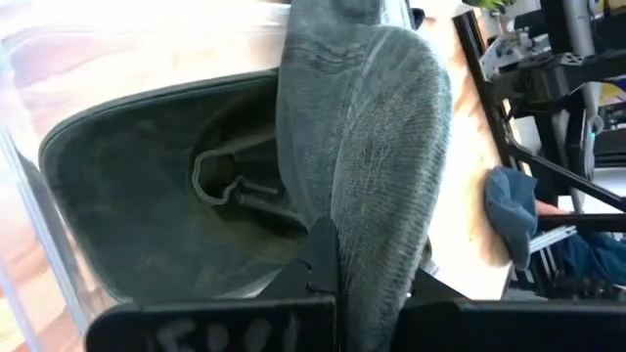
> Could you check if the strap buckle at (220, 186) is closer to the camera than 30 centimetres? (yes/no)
Yes
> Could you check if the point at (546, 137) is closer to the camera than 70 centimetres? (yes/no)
No
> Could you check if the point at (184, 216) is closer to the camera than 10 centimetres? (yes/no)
No
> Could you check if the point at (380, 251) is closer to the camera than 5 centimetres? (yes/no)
No
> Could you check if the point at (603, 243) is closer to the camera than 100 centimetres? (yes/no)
No
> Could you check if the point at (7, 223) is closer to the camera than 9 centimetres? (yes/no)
No
